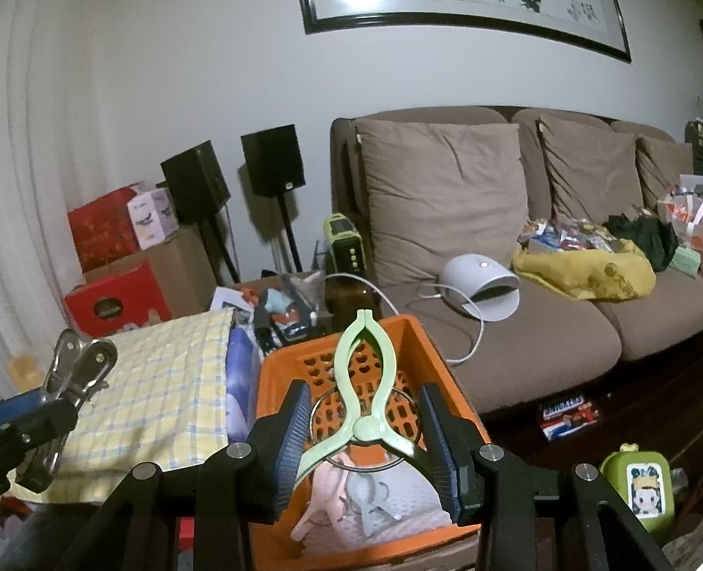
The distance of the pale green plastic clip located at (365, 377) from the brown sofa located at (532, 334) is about 39.5cm.
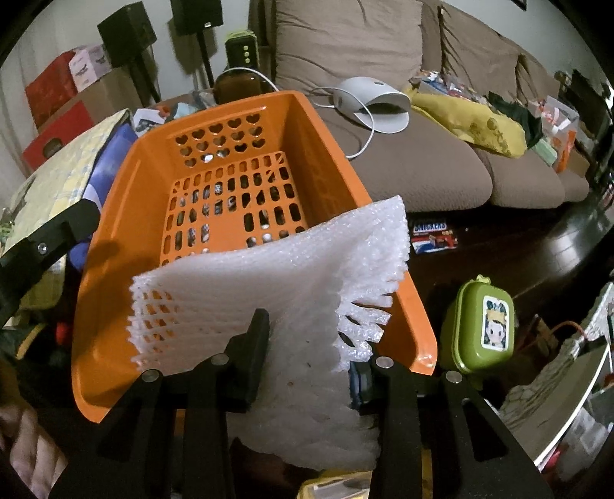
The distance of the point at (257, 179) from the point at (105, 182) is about 20.2cm.
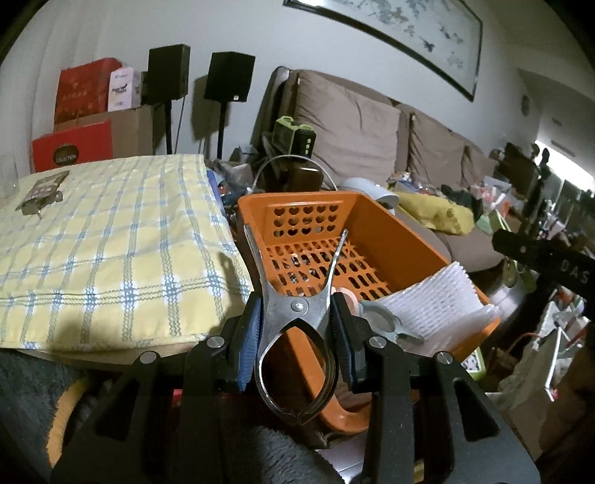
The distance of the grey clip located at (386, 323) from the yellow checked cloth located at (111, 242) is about 27.4cm.
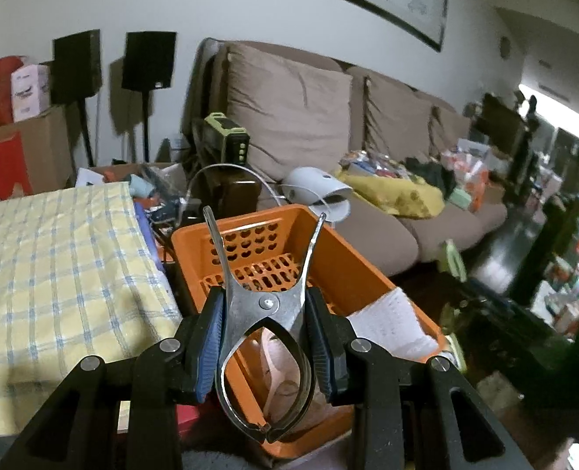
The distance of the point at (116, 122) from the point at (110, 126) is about 3.2cm.
